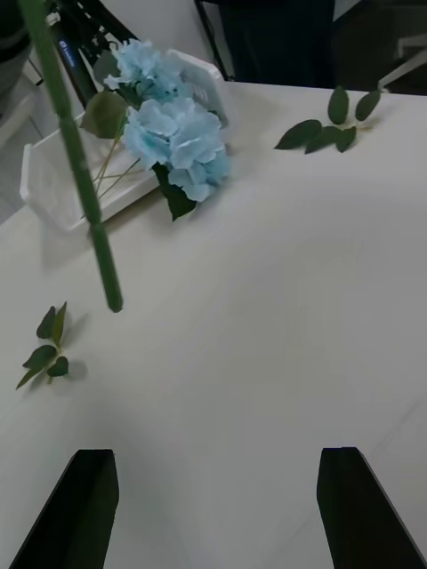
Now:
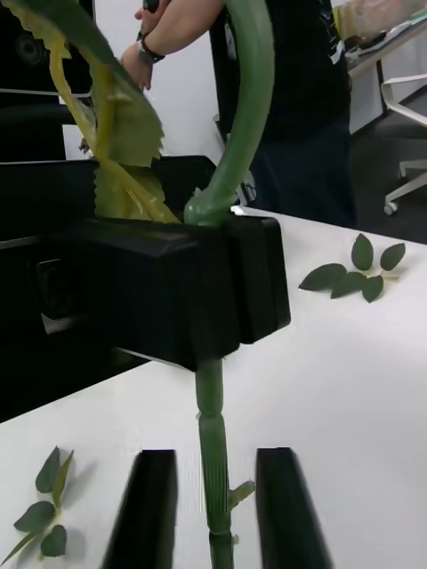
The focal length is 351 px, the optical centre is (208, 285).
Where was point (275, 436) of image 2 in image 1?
[247, 270]
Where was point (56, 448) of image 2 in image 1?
[52, 307]
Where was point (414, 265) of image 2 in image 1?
[388, 114]
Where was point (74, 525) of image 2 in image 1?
[73, 358]
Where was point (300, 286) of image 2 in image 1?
[275, 147]
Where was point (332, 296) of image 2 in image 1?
[306, 152]
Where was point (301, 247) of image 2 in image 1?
[278, 111]
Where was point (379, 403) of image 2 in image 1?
[342, 232]
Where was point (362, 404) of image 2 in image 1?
[326, 236]
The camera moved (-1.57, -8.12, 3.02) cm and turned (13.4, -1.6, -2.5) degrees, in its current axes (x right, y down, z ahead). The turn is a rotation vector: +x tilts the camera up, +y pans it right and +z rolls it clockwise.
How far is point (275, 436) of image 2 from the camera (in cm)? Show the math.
Same point in image 1: (247, 270)
Lens distortion: small
Without the rotation = (247, 270) rotated by (-13.4, 1.6, 2.5) degrees = (257, 355)
Parallax in y = 355 - 436 = -81 px
Pixels from centre = 355 - 285 = 70 px
Depth = (focal length × move down - pixels from centre × move ahead) / parallax = (351 × (-8.12) - 70 × 3.02) / (-81) = (-2850.12 - 211.4) / (-81) = -3061.52 / (-81) = 37.8 cm
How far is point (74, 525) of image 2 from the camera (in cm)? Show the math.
Same point in image 1: (73, 358)
Lens distortion: too large to triangulate
Depth ≈ 38.6 cm
